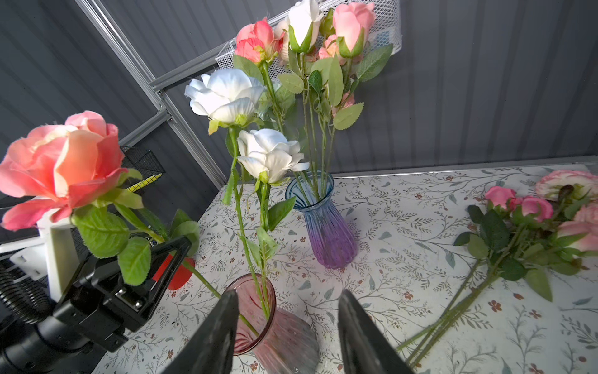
**Would the claim 'the blue-to-purple vase at [331, 235] sits to the left of the deep pink rose at [61, 165] from the camera's view' be accurate?
1: no
2: yes**
1

**A horizontal line sweeps up the photo from the bottom edge. Which of the pink vase at [293, 343] or the deep pink rose at [61, 165] does it touch first?
1: the pink vase
2: the deep pink rose**
1

**To shrink the gap between the pink vase at [293, 343] and the deep pink rose at [61, 165], which way in the picture should the pink vase at [293, 343] be slid, left or right?
1: left
2: right**
1

**If a scanner read this picture from top to bottom, which of the pink vase at [293, 343] or the deep pink rose at [61, 165] would get scanned first?
1: the pink vase
2: the deep pink rose**
2

**If they were exactly equal in size, which would fill less of the frame: the blue-to-purple vase at [331, 235] or the deep pink rose at [61, 165]?
1: the blue-to-purple vase
2: the deep pink rose**
1

**To get the deep pink rose at [61, 165] sharp after focusing on the blue-to-purple vase at [331, 235], would the focus have to move farther out?
1: yes
2: no**
2

